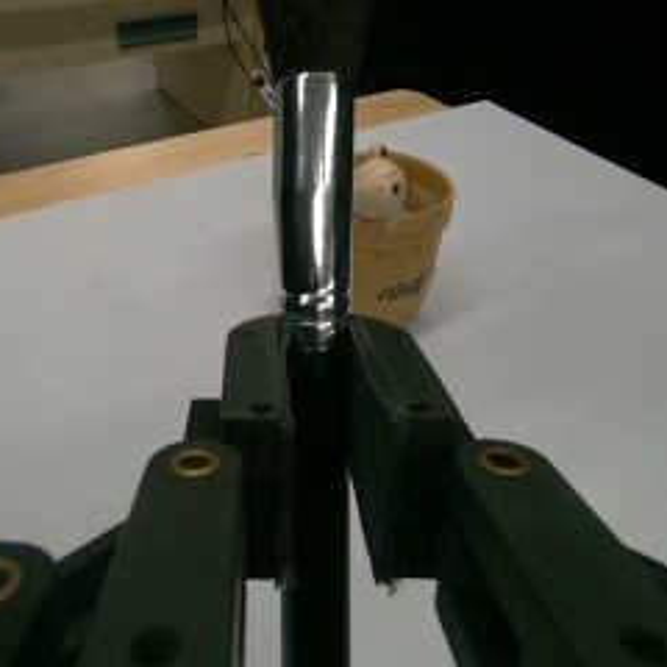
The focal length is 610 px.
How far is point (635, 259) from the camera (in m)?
0.408
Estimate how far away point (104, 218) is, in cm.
40.8
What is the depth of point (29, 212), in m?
0.409
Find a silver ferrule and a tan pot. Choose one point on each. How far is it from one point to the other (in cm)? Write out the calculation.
Silver ferrule: pixel (315, 95), depth ≈ 8.7 cm
Tan pot: pixel (398, 243), depth ≈ 29.3 cm
Gap in the image plane ≈ 6.2 cm
Depth gap = 29.3 - 8.7 = 20.6 cm
Distance = √(gap in the image plane² + depth gap²) = √(6.2² + 20.6²) = 21.5 cm
